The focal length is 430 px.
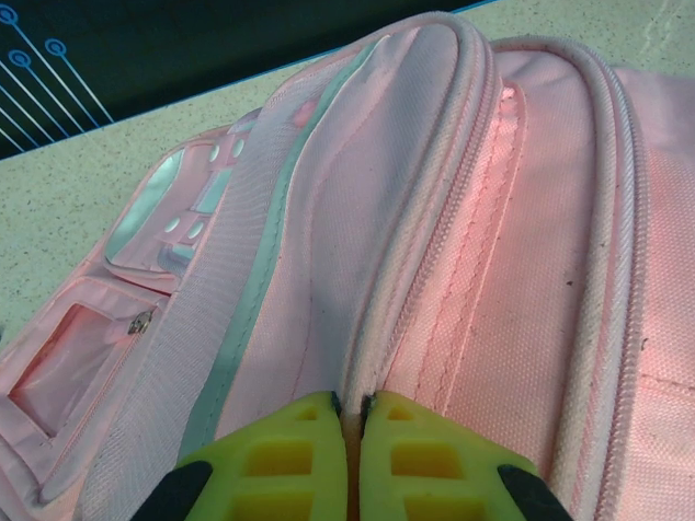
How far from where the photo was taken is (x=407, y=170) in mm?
109

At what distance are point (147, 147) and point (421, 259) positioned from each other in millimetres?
454

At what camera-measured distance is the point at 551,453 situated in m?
0.08

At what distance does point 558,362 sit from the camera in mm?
89

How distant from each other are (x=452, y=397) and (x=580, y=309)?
34 millimetres

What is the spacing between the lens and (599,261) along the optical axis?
0.310 feet

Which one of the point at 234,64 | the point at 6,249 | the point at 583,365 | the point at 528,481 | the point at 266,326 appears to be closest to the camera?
the point at 528,481

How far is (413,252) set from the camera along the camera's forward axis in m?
0.10

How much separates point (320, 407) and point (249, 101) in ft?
1.51

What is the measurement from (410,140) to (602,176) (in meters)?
0.05

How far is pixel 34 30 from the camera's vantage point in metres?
0.41

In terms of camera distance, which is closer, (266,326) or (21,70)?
(266,326)

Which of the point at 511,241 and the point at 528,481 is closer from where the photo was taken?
the point at 528,481

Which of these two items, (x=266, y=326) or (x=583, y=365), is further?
(x=266, y=326)

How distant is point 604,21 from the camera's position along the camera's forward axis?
0.47m

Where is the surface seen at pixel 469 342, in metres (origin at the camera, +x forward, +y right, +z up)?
(0.099, 0.028, -0.019)

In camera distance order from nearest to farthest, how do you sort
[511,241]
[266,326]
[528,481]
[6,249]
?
[528,481] → [511,241] → [266,326] → [6,249]

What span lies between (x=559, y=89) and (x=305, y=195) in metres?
0.08

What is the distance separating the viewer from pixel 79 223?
42.3cm

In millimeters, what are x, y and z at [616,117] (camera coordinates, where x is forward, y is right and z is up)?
(111, 71, 38)

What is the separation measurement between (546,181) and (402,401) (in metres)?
0.07

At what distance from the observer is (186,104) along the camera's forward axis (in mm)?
489

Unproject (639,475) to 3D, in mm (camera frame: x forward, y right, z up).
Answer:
(85, 59, -43)
